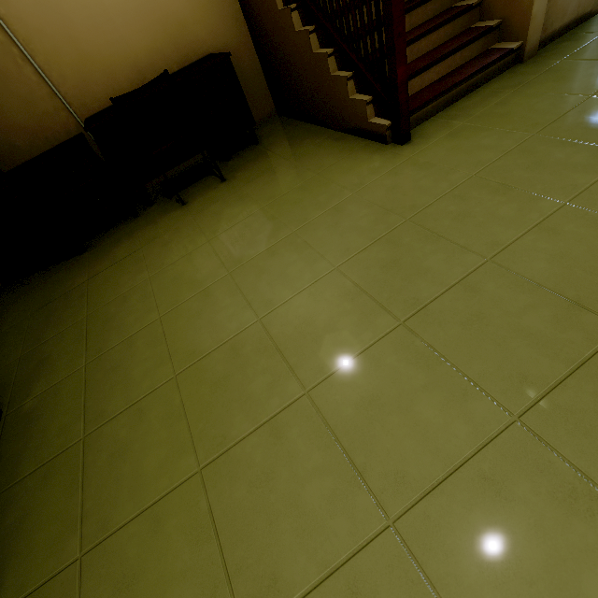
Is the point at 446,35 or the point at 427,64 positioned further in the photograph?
the point at 446,35

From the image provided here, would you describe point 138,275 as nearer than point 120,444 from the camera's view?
No

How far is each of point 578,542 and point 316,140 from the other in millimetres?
2992

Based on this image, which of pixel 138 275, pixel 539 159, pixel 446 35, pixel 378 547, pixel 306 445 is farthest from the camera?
pixel 446 35

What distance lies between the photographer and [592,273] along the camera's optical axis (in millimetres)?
1152

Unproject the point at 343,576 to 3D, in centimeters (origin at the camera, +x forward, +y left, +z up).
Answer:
(83, -12, -77)

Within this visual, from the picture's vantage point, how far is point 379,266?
1528 mm

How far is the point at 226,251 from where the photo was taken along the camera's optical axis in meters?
2.08

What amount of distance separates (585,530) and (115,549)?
56.5 inches

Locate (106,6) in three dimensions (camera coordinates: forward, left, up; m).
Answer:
(2.57, 1.66, 2.51)

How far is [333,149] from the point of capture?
2.58 meters

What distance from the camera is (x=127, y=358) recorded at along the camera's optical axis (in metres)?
1.70

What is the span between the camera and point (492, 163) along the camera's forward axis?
5.81 ft

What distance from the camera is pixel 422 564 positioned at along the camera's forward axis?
0.79 m

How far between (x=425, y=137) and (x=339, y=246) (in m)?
1.22

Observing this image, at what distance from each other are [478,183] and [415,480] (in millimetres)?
1585

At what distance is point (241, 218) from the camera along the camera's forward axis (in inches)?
91.1

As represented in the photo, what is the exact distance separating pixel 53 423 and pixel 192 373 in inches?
31.6

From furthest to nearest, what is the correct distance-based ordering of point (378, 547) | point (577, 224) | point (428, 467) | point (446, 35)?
point (446, 35) > point (577, 224) > point (428, 467) > point (378, 547)

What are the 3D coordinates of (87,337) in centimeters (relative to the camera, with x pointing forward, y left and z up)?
(195, 138, -25)

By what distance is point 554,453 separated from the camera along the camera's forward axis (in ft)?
2.80

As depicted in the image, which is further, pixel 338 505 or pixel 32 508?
pixel 32 508

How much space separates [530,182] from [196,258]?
2.06 metres
